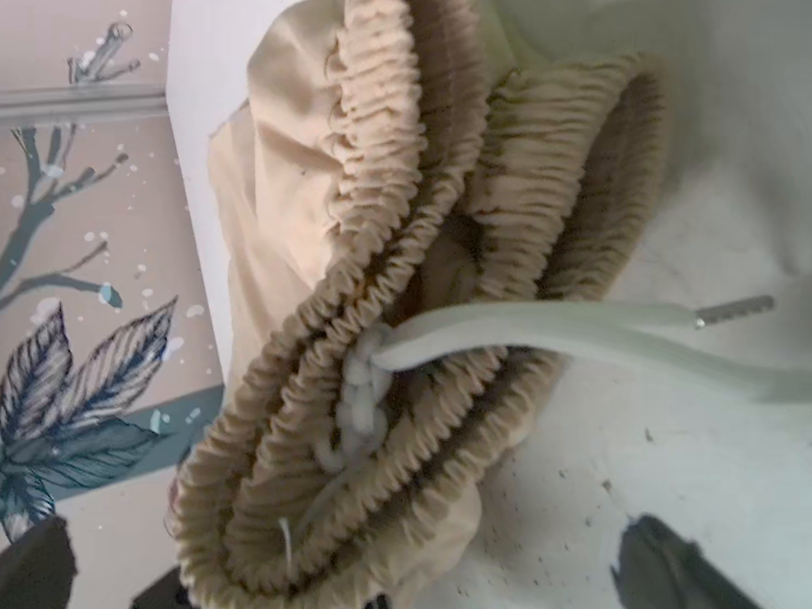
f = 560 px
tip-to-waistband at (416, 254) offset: 1.5 cm right / 3.1 cm up / 3.8 cm forward
